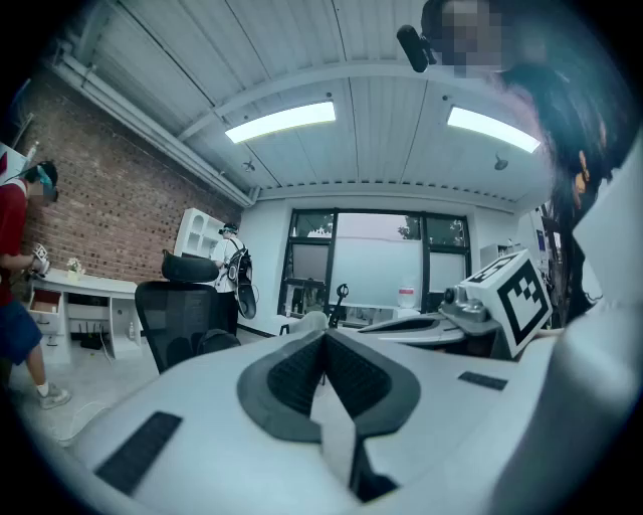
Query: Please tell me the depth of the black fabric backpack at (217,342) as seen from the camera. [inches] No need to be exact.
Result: The black fabric backpack at (217,342) sits about 25 inches away.
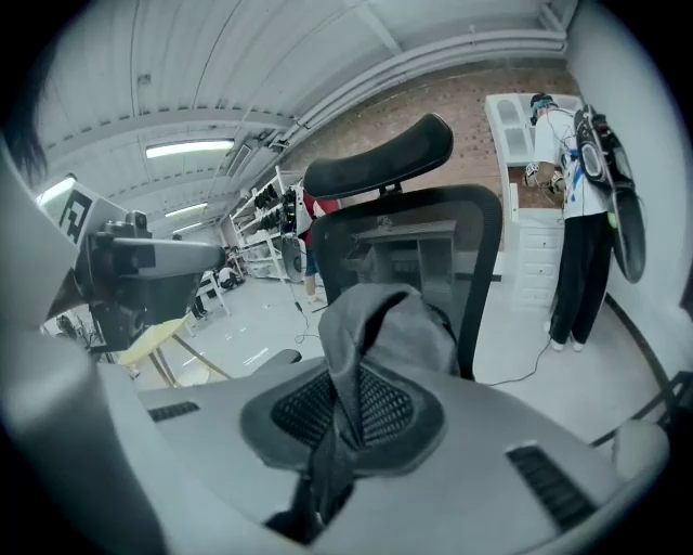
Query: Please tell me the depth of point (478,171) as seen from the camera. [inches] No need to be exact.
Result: Point (478,171) sits about 49 inches away.
